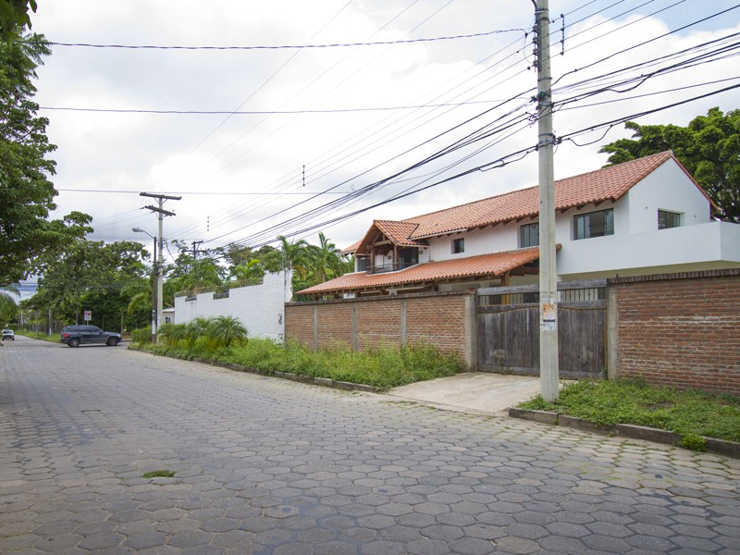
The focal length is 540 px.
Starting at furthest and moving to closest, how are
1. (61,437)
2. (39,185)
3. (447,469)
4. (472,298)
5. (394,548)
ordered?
(472,298), (39,185), (61,437), (447,469), (394,548)

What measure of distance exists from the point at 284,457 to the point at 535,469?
270cm

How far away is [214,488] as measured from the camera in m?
4.91

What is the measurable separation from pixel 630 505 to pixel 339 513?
2.39 metres

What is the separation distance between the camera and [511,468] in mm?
5652

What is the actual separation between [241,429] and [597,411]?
5277 millimetres

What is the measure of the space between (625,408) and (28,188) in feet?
37.2

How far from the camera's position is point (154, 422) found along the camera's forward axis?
27.8ft

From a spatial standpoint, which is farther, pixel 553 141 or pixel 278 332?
pixel 278 332

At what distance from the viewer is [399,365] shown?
13559 millimetres

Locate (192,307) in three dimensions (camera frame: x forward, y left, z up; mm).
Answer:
(32569, 10653, -1808)

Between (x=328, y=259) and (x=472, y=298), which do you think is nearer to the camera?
(x=472, y=298)

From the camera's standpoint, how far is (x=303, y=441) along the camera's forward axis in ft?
22.6

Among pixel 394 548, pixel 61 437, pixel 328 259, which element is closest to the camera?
pixel 394 548

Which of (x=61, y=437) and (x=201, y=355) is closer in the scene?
(x=61, y=437)

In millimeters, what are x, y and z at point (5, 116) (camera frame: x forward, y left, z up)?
(11872, 8011, 3542)

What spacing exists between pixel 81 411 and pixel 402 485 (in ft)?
23.8

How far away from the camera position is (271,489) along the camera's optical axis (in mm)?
4874

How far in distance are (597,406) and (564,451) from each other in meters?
2.27

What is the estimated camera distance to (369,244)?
95.2 feet

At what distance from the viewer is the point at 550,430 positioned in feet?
26.2

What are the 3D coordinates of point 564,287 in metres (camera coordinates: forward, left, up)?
(11.73, -4.20, -0.21)

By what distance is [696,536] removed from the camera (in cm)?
384
